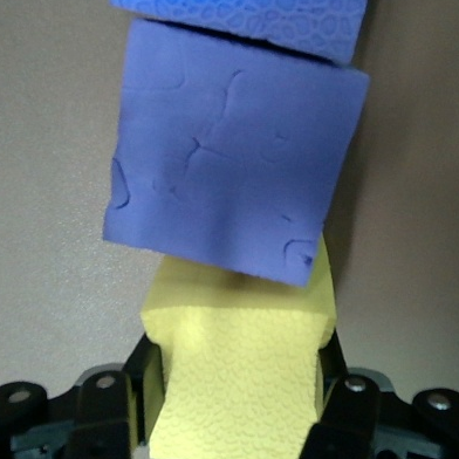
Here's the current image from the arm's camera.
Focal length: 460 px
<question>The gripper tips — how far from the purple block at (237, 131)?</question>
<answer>around 9.0 centimetres</answer>
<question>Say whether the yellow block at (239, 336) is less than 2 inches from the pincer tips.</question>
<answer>yes</answer>
